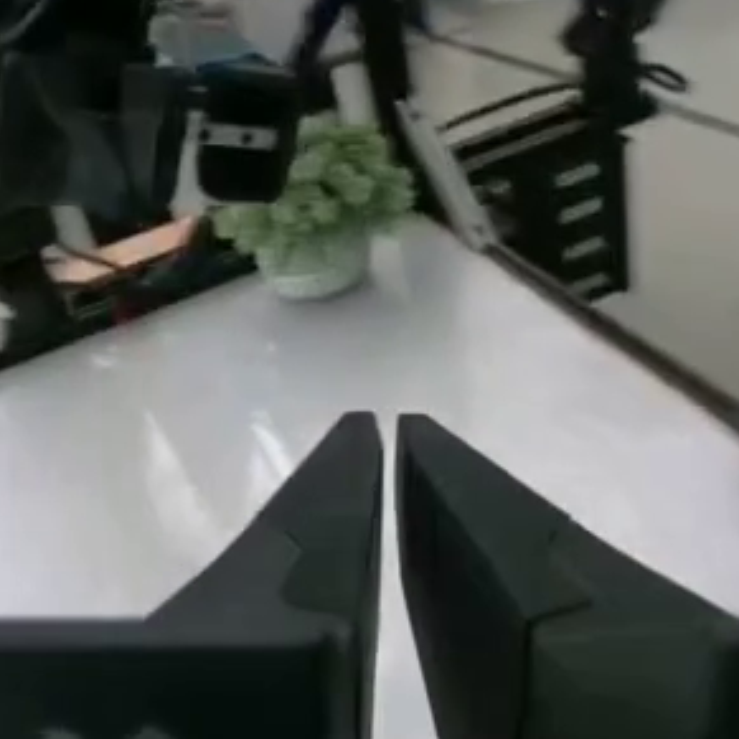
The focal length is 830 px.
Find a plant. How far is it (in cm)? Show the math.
Position in the image: (346, 194)
Endpoints: (217, 227), (391, 163)
Apparent span = √((391 - 217)² + (227 - 163)²) = 185 px
True span ≈ 13.9 cm
Distance = focal length × true span / apparent span = 830 × 13.9 / 185 = 62.4 cm
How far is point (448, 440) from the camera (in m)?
0.10
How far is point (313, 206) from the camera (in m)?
0.59
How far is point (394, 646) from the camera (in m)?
0.39
